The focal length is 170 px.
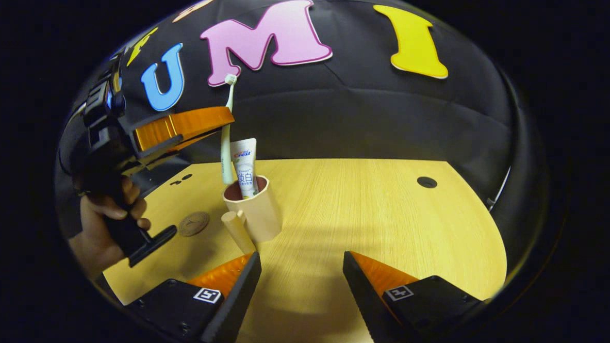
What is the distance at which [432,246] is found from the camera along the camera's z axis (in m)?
0.16

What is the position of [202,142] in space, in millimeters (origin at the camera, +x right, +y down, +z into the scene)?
(-424, -147, 590)

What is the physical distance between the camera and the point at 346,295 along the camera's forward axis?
0.14m

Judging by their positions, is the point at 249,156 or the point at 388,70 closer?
the point at 249,156

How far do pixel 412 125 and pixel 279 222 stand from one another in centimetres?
42.9

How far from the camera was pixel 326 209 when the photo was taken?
0.964 ft

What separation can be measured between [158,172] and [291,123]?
0.85 meters

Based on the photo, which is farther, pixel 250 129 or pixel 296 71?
pixel 250 129

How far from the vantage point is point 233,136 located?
0.53 m

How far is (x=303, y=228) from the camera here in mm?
256

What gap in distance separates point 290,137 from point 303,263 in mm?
400

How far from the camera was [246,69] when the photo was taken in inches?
13.93

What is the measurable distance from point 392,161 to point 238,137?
0.50 meters

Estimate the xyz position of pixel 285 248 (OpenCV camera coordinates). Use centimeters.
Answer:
(-2.8, 12.9, 22.1)

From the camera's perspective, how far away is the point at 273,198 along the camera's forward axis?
0.780 feet

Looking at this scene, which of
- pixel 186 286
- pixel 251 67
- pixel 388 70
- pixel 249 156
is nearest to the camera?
pixel 186 286

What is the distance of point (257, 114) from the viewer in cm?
45.5

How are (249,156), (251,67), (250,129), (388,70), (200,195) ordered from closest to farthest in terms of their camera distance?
(249,156) → (388,70) → (251,67) → (200,195) → (250,129)

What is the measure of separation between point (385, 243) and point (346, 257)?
4.25 inches

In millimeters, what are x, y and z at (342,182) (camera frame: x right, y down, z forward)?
(85, 27, 371)

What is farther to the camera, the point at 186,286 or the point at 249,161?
the point at 249,161

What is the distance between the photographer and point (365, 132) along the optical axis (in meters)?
0.43

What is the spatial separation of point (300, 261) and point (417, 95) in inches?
19.11
